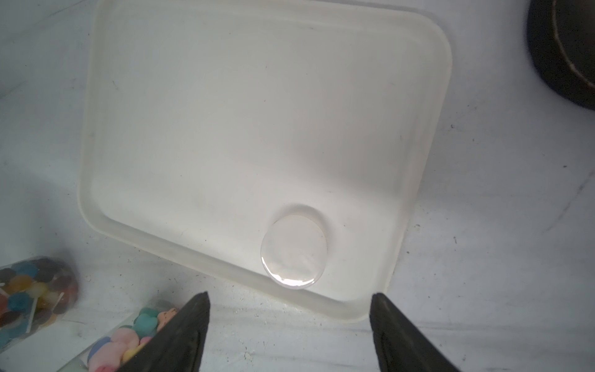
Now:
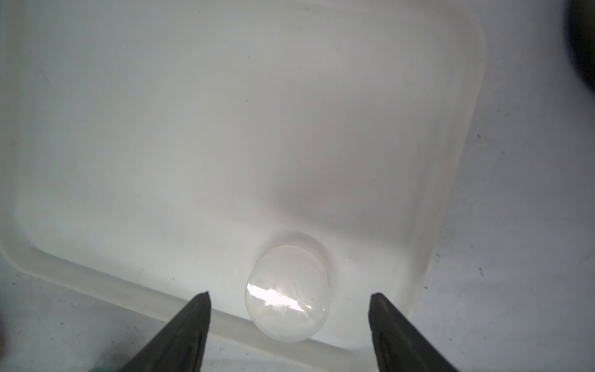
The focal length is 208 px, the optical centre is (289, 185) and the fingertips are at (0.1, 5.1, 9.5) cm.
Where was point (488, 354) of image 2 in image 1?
[462, 311]
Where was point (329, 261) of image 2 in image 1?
[327, 228]
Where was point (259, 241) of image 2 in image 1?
[272, 209]
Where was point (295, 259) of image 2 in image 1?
[300, 226]
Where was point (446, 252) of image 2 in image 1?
[425, 223]
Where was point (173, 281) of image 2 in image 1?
[205, 242]
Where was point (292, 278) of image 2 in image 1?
[295, 244]
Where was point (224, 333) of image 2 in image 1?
[244, 282]
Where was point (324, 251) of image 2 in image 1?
[324, 219]
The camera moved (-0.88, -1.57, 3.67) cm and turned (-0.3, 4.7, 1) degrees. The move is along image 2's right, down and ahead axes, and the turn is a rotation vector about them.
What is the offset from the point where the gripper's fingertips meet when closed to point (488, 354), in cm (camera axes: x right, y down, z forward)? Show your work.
Match in image 1: (462, 311)
Lens distortion: small
With the camera's turn undone = (462, 311) rotated by (0.3, -4.7, -1) degrees = (436, 299)
Parallax in y = 299 - 354 = -55 px
Pixels from centre = 299 - 185 = 114 px
Depth = (focal length * move down - pixels from centre * move ahead) / parallax = (208 * (-1.57) - 114 * 3.67) / (-55) = (-326.56 - 418.38) / (-55) = -744.94 / (-55) = 13.5 cm
Right of the camera ~ 13.0 cm
Down from the camera ~ 10.2 cm
Offset = (right, down, depth) - fingertips = (13.0, 10.2, 13.5) - (0.1, 5.1, 9.5) = (12.9, 5.1, 4.0) cm
Would the fingertips close on that exact spot? no
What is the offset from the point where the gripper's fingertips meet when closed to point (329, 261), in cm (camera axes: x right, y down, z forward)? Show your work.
Match in image 1: (327, 228)
Lens distortion: small
With the camera's turn undone = (327, 228) rotated by (0.3, -4.7, -1) degrees = (310, 226)
Parallax in y = 226 - 261 = -35 px
Pixels from centre = 226 - 185 = 41 px
Depth = (focal length * move down - pixels from centre * move ahead) / parallax = (208 * (-1.57) - 41 * 3.67) / (-35) = (-326.56 - 150.47) / (-35) = -477.03 / (-35) = 13.6 cm
Right of the camera ~ 2.6 cm
Down from the camera ~ 4.6 cm
Offset = (right, down, depth) - fingertips = (2.6, 4.6, 13.6) - (0.1, 5.1, 9.5) = (2.5, -0.5, 4.1) cm
Would the fingertips close on that exact spot? no
